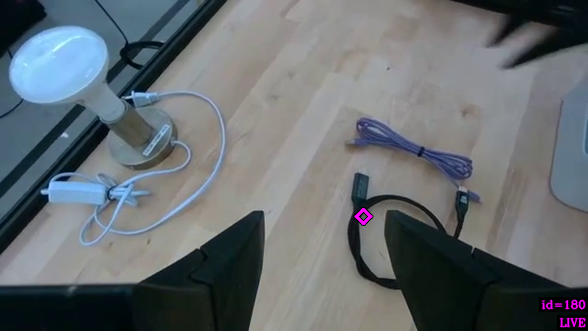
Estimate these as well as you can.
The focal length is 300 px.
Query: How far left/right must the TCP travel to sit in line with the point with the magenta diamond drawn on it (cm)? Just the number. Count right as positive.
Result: 7.3
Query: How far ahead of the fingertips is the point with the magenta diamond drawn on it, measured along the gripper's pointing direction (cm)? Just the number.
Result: 23.4
